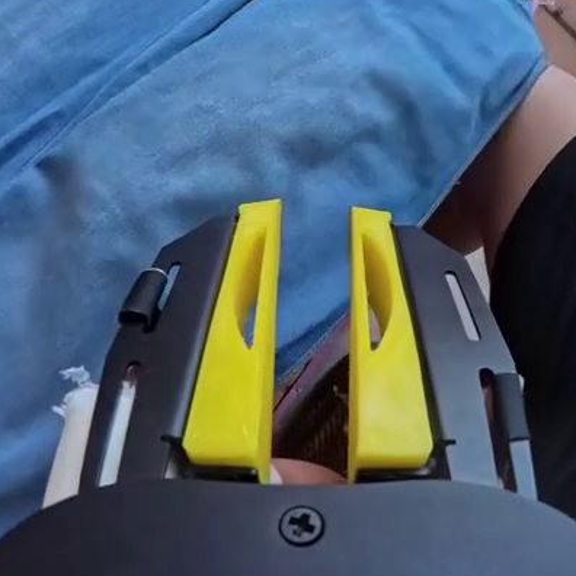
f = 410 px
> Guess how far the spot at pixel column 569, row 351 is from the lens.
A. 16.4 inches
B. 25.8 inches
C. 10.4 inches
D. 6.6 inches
C
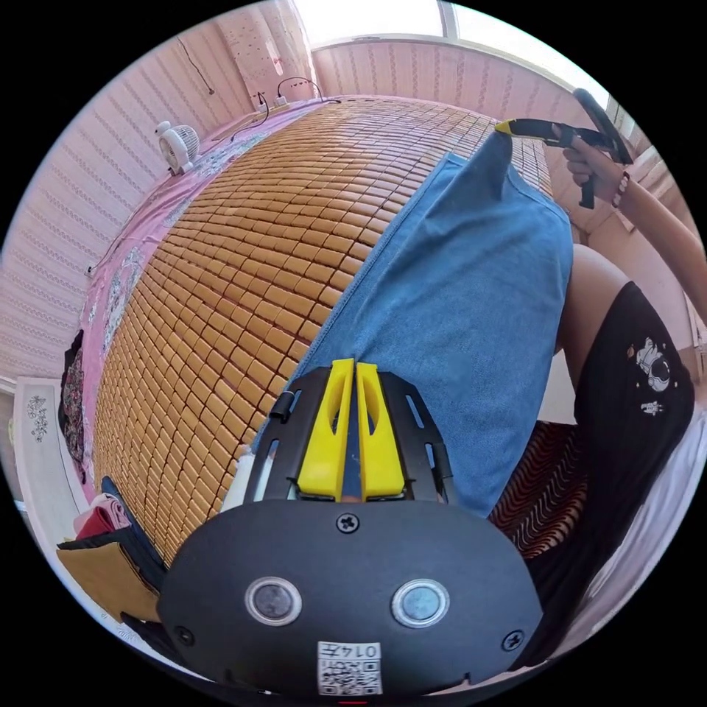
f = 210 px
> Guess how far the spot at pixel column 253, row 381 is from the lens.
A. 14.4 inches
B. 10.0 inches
B
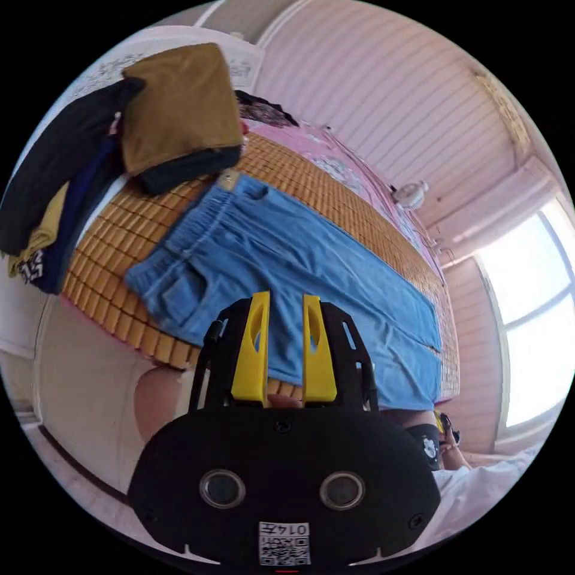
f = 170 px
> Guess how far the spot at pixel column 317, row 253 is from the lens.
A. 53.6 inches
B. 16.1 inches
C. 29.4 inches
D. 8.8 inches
B
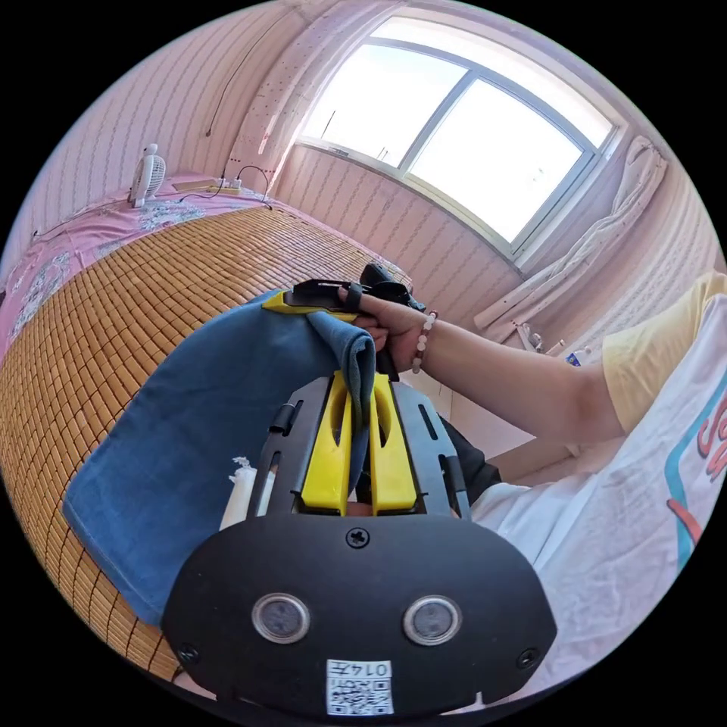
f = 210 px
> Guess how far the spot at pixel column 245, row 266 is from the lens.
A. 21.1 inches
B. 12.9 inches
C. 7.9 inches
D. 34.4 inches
A
